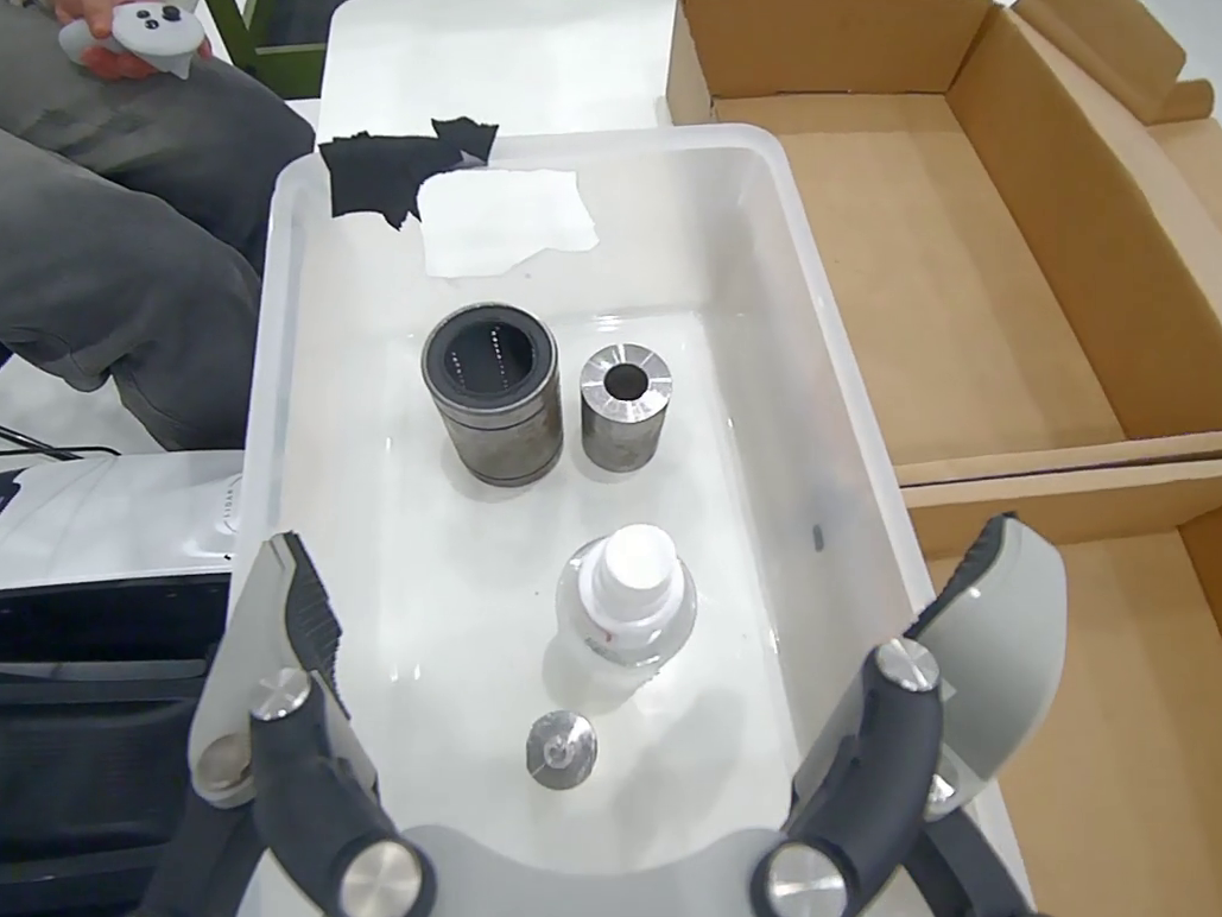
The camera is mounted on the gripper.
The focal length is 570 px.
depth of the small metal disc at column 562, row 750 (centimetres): 18.3
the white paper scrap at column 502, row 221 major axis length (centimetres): 7.2
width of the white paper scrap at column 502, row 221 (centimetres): 4.6
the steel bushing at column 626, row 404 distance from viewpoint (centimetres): 23.2
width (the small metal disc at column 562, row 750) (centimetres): 2.3
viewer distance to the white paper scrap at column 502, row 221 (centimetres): 24.7
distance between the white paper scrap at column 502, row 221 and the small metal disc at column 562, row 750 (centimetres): 21.5
